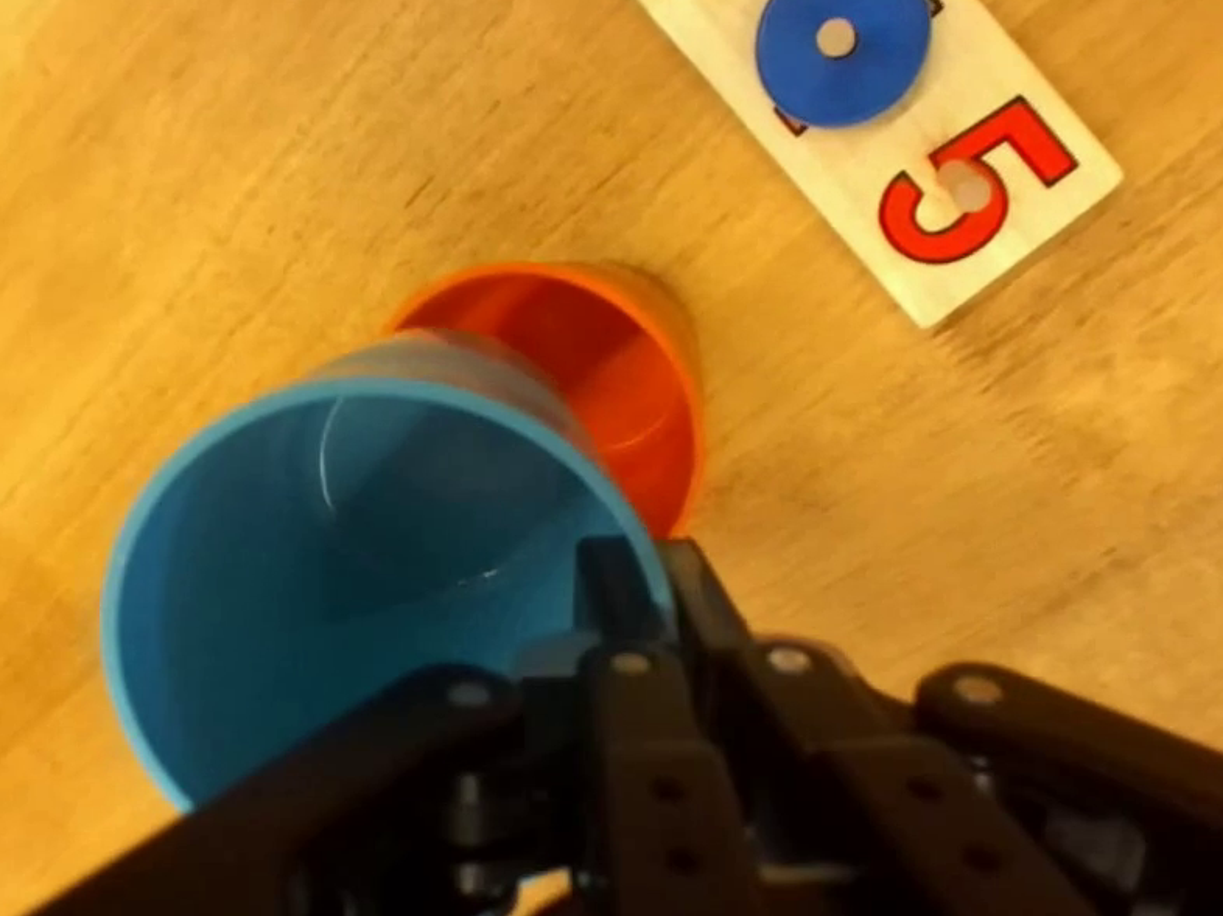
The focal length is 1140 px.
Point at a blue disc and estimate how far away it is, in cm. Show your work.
Pixel: (805, 72)
Opposite edges: (758, 19), (925, 62)
Size in the image = √((925 - 758)² + (62 - 19)²) = 172 px
Physical size ≈ 3.8 cm
Distance from the camera = focal length · physical size / size in the image = 1140 · 3.8 / 172 = 25.2 cm
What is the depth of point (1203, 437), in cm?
27.9
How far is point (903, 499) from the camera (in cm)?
30.7
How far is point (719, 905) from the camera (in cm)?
8.3
